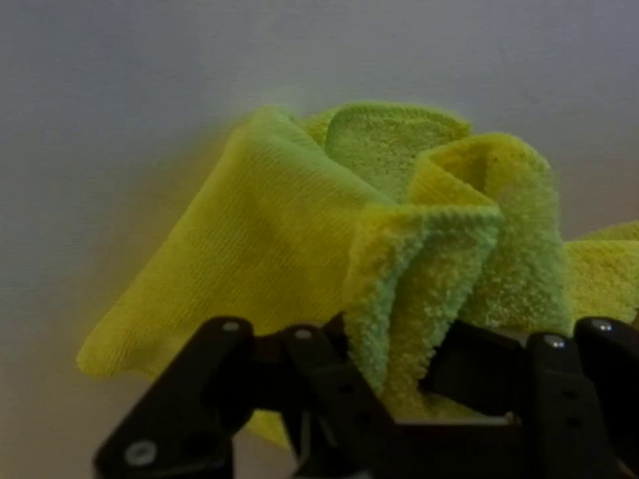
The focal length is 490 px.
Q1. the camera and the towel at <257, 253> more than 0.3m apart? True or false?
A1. false

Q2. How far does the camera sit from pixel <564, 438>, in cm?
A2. approximately 8.4cm

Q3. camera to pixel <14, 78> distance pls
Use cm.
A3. approximately 16.4cm

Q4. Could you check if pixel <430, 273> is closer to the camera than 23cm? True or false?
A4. true

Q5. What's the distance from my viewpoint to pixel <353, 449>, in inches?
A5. approximately 3.1in

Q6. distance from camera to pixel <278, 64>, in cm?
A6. approximately 18.3cm

